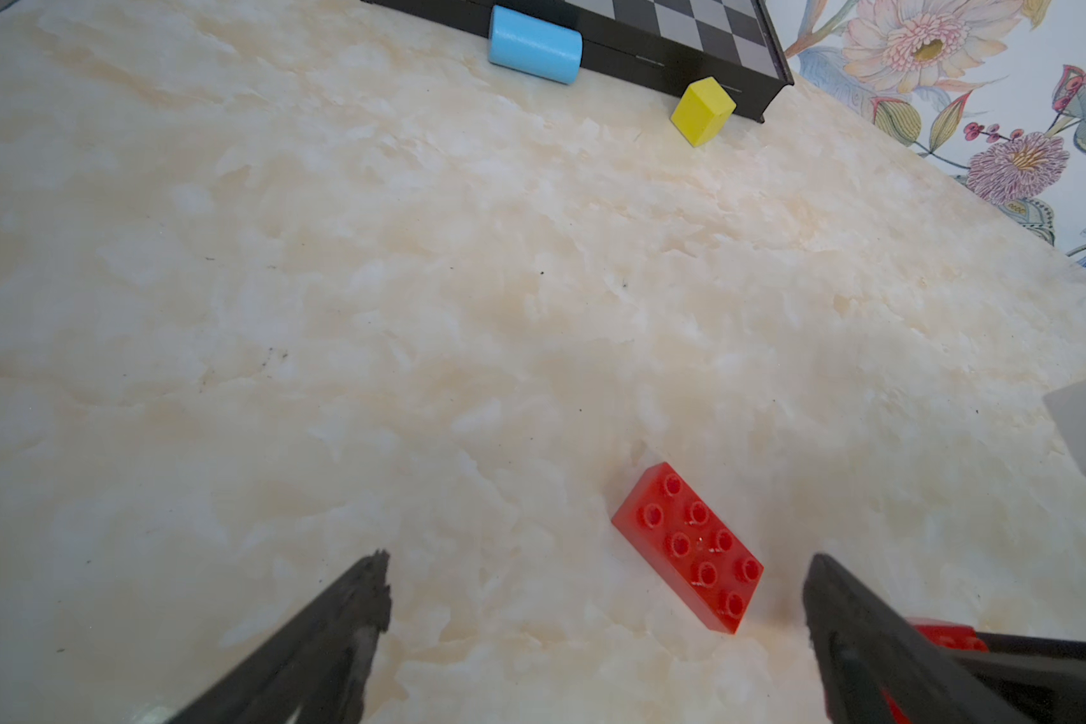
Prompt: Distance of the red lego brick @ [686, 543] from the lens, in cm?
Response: Estimated at 18.1 cm.

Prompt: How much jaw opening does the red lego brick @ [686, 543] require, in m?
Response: It measures about 0.034 m.

